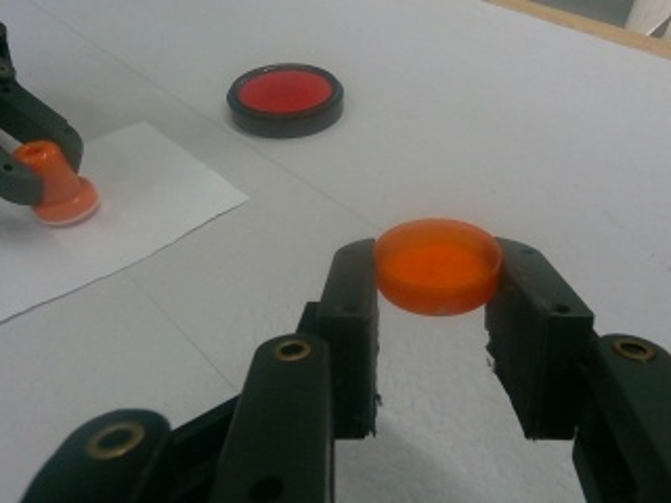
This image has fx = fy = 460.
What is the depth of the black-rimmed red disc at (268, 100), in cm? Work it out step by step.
True size ≈ 6.4 cm
Endpoints: (229, 100), (340, 100)
Size in the image = 340 − 229 = 111 px
Depth = focal length × true size ÷ size in the image = 460 × 6.4 ÷ 111 = 26.5 cm
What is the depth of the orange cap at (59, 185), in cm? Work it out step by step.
True size ≈ 3.6 cm
Endpoints: (44, 141), (73, 222)
Size in the image = √((73 − 44)² + (222 − 141)²) = 86 px
Depth = focal length × true size ÷ size in the image = 460 × 3.6 ÷ 86 = 19.3 cm
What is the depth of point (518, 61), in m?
0.340
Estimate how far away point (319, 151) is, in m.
0.253
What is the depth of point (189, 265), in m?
0.193
